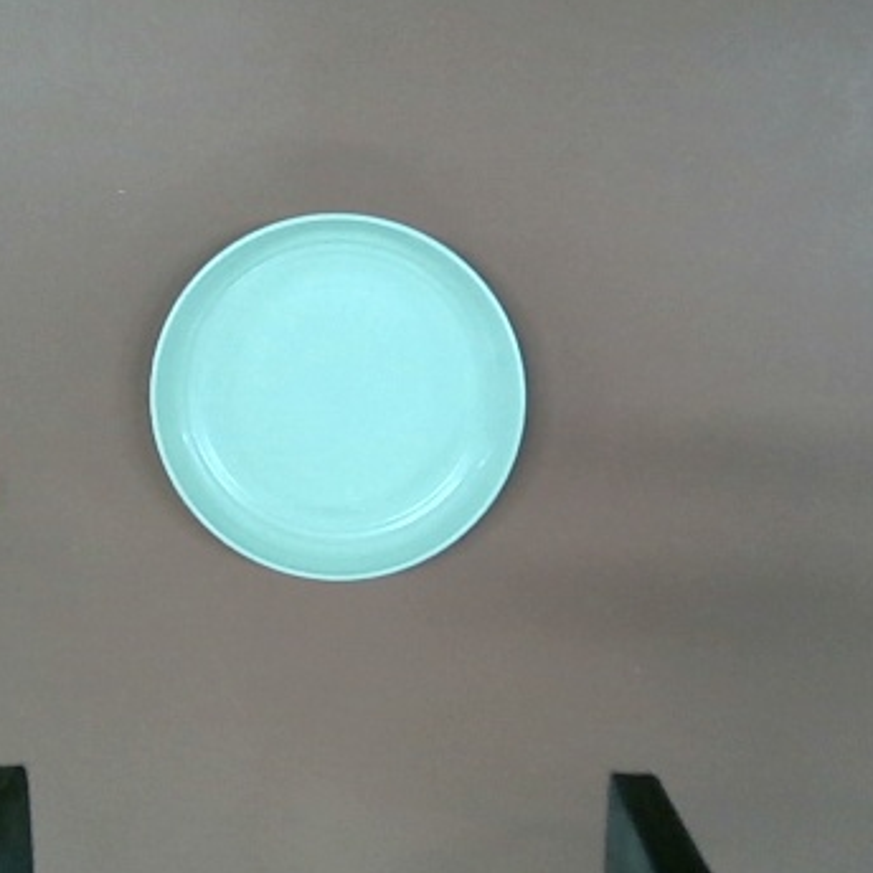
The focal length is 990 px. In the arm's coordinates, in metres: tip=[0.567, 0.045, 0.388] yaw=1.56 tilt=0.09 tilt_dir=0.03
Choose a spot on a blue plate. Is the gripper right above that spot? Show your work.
Blue plate: pixel (338, 384)
Going straight down, the gripper lands at: (362, 400)
Error right in the picture ≈ -0.012 m
Error up in the picture ≈ 0.009 m
Picture right, in the arm's axes = (cos(yaw), sin(yaw)) = (cos(1.56), sin(1.56)) = (0.011, 1.000)
Picture up, in the arm's axes = (-sin(yaw), cos(yaw)) = (-1.000, 0.011)
Move = error right × picture right + error up × picture up = -0.012 × (0.011, 1.000) + 0.009 × (-1.000, 0.011) = (-0.009, -0.012) m
Goal = tip + move = (0.567, 0.045) + (-0.009, -0.012) = (0.558, 0.033) m
Distance to move = √((-0.009)² + (-0.012)²) = 0.015 m
Lined up (within 0.02 m)? 0.015 < 0.02, so yes
